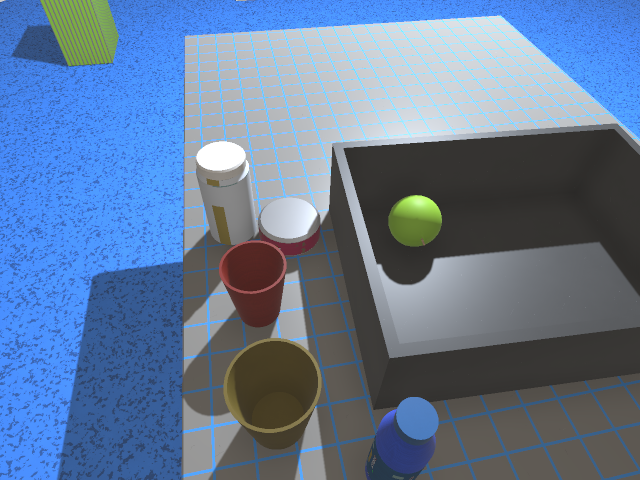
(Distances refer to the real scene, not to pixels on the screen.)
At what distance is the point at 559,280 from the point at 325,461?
37.7 cm

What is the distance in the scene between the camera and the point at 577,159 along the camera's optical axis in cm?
63.0

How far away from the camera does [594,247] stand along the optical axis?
608 millimetres

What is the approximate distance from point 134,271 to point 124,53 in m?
1.455

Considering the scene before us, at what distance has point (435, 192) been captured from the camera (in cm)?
64.0

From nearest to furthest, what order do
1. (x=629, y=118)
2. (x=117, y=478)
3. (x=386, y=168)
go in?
1. (x=386, y=168)
2. (x=117, y=478)
3. (x=629, y=118)

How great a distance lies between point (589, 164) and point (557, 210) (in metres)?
0.079

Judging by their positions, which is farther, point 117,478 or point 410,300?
point 117,478

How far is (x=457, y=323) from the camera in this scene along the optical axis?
0.524m

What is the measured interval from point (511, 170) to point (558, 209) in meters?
0.104

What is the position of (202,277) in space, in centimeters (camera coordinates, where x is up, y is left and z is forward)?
(-4.9, 15.2, 56.4)

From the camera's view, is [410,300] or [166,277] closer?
[410,300]

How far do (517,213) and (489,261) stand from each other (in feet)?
0.372

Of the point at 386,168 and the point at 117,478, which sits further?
the point at 117,478

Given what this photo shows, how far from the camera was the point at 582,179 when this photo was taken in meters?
0.663

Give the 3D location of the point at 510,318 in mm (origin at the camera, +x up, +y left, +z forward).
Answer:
(-96, -232, 530)

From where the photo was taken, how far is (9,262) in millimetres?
1339

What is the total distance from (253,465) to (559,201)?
570 mm

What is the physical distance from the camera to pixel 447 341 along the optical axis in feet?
1.239

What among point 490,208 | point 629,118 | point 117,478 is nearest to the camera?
point 490,208

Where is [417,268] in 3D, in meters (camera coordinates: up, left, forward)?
(-0.038, -0.129, 0.577)

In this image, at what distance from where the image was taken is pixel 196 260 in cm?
58.2

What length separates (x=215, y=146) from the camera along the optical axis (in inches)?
20.87
